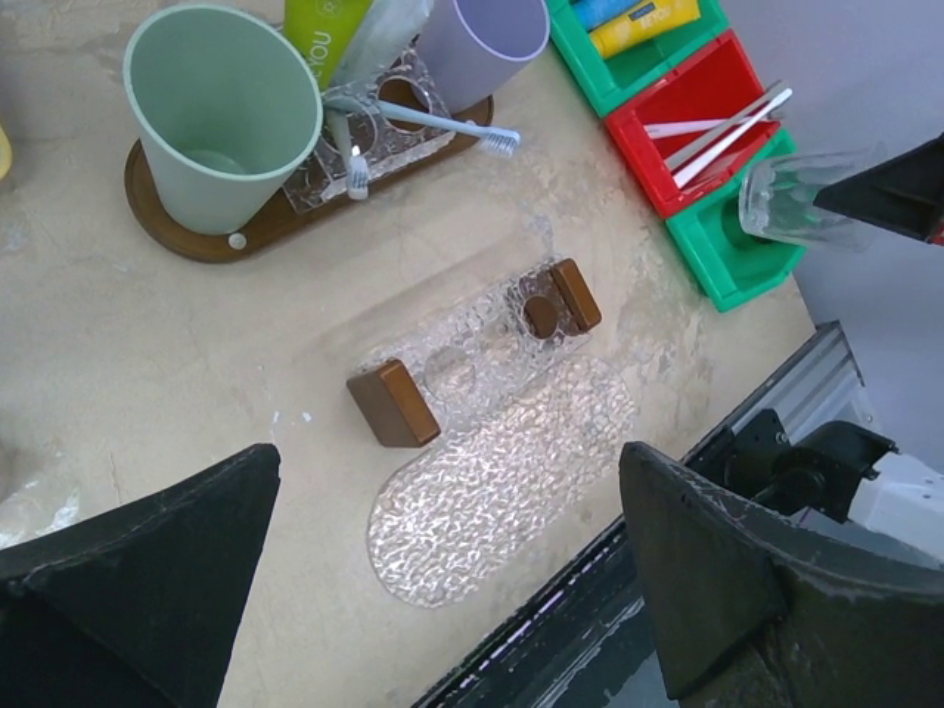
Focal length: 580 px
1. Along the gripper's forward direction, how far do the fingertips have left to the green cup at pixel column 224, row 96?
approximately 25.4 cm
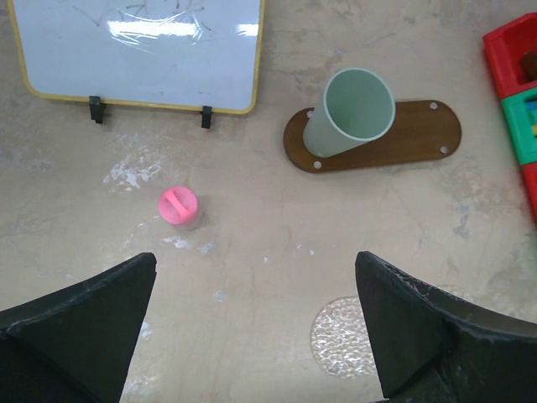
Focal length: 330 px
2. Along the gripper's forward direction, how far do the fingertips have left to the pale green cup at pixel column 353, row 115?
approximately 29.4 cm
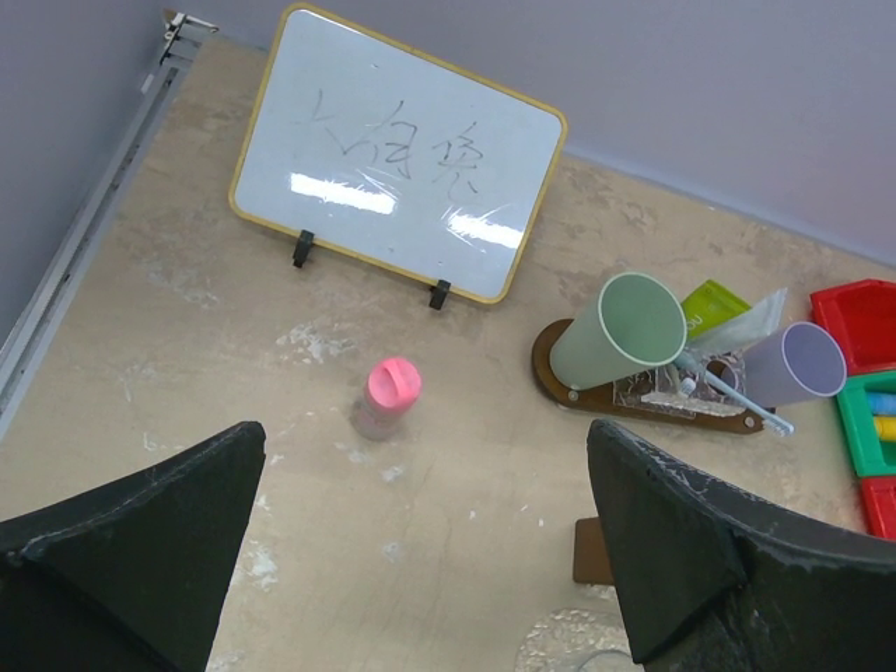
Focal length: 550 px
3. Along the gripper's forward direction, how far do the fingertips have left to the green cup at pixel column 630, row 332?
approximately 28.7 cm
